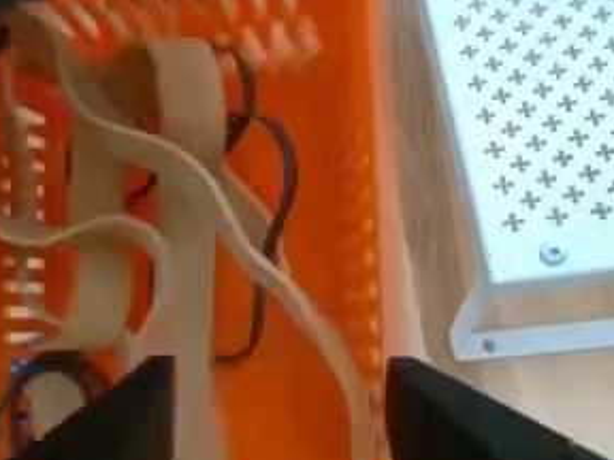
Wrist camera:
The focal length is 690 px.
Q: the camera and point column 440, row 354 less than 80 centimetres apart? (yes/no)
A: Yes
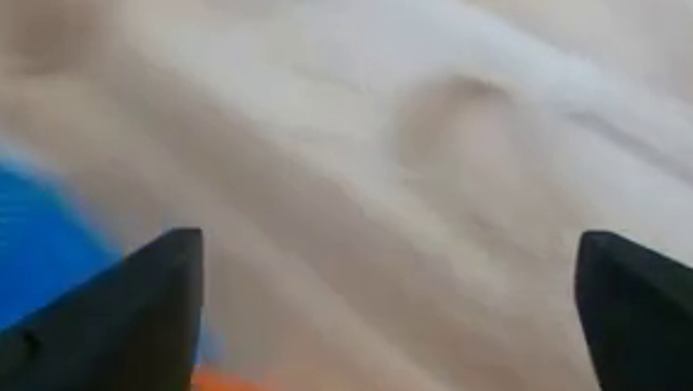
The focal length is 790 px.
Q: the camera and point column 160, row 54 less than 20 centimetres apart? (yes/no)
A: No
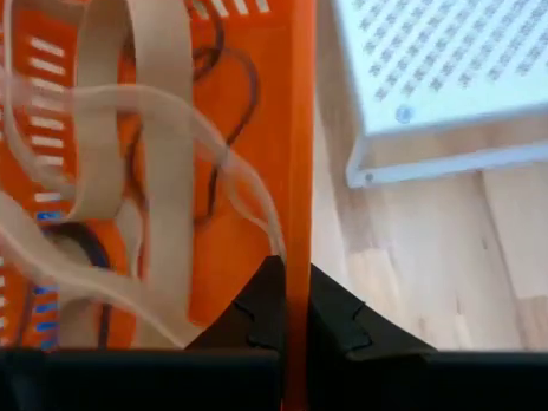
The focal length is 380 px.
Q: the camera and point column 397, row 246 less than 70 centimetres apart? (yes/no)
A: Yes
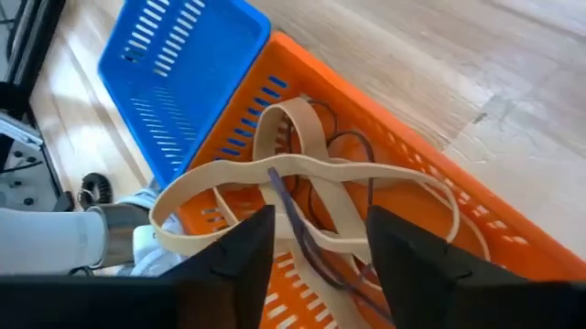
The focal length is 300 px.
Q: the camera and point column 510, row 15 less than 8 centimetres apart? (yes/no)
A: No
